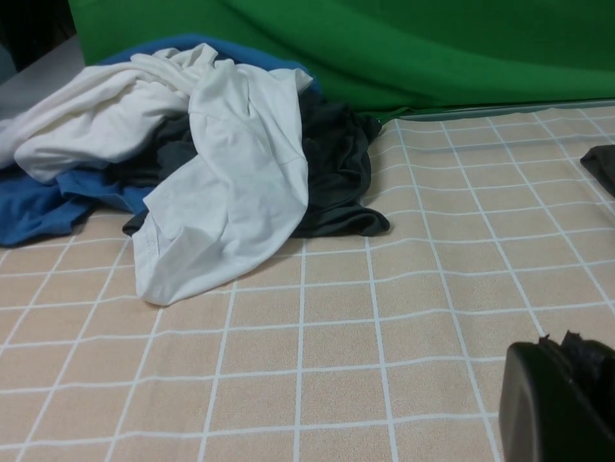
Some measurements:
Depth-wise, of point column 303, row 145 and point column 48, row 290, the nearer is point column 48, row 290.
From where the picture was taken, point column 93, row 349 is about 36 centimetres away.
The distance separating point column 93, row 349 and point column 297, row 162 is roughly 21 centimetres.
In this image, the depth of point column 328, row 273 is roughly 40 centimetres.
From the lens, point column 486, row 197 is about 47 centimetres away.
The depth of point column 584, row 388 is 10 centimetres.
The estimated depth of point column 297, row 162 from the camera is 47 centimetres.
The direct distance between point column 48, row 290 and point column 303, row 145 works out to 22 centimetres.
